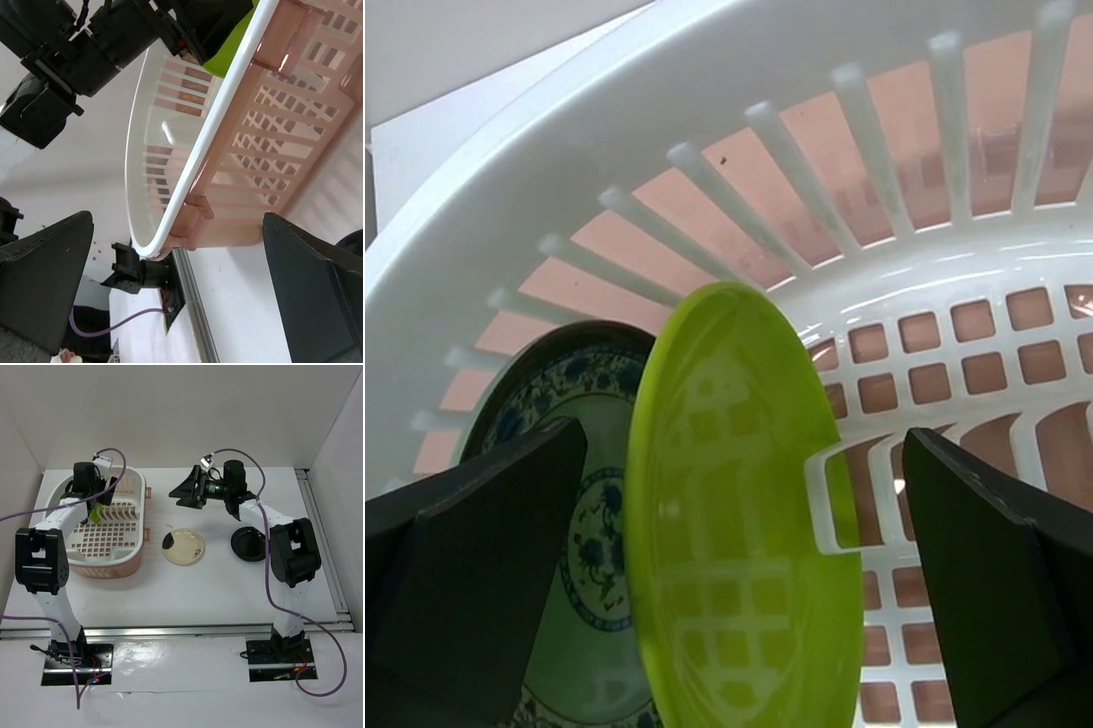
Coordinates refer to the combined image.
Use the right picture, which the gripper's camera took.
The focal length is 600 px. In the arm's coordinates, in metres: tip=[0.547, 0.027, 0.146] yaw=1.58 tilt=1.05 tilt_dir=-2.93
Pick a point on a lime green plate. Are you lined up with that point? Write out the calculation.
Lime green plate: at (741, 516)
Where the gripper would land if lowered vertically: (819, 441)
Offset right in the picture ~ -0.011 m
Offset up in the picture ~ -0.023 m
Picture right, in the arm's axes = (cos(yaw), sin(yaw)) = (cos(1.58), sin(1.58)) = (-0.009, 1.000)
Picture up, in the arm's axes = (-sin(yaw), cos(yaw)) = (-1.000, -0.009)
Move = offset right * picture right + offset up * picture up = -0.011 * (-0.009, 1.000) + (-0.023) * (-1.000, -0.009) = (0.023, -0.011) m
New position = tip + move = (0.547, 0.027) + (0.023, -0.011) = (0.570, 0.016) m
Length of the move = sqrt(0.023**2 + (-0.011)**2) = 0.025 m
Lined up (within 0.02 m)? 0.025 >= 0.02, so no
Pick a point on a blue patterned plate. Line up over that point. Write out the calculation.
Blue patterned plate: at (600, 549)
Where the gripper would land if lowered vertically: (819, 441)
Offset right in the picture ~ -0.064 m
Offset up in the picture ~ -0.036 m
Picture right, in the arm's axes = (cos(yaw), sin(yaw)) = (cos(1.58), sin(1.58)) = (-0.009, 1.000)
Picture up, in the arm's axes = (-sin(yaw), cos(yaw)) = (-1.000, -0.009)
Move = offset right * picture right + offset up * picture up = -0.064 * (-0.009, 1.000) + (-0.036) * (-1.000, -0.009) = (0.037, -0.064) m
New position = tip + move = (0.547, 0.027) + (0.037, -0.064) = (0.584, -0.037) m
Length of the move = sqrt(0.037**2 + (-0.064)**2) = 0.074 m
Already lined up (within 0.02 m)? 0.074 >= 0.02, so no
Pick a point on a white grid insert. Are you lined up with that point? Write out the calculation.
White grid insert: at (1007, 306)
Where the gripper would land if lowered vertically: (819, 441)
Offset right in the picture ~ 0.070 m
Offset up in the picture ~ 0.054 m
Picture right, in the arm's axes = (cos(yaw), sin(yaw)) = (cos(1.58), sin(1.58)) = (-0.009, 1.000)
Picture up, in the arm's axes = (-sin(yaw), cos(yaw)) = (-1.000, -0.009)
Move = offset right * picture right + offset up * picture up = 0.070 * (-0.009, 1.000) + 0.054 * (-1.000, -0.009) = (-0.055, 0.070) m
New position = tip + move = (0.547, 0.027) + (-0.055, 0.070) = (0.492, 0.097) m
Length of the move = sqrt((-0.055)**2 + 0.070**2) = 0.089 m
Lined up (within 0.02 m)? 0.089 >= 0.02, so no
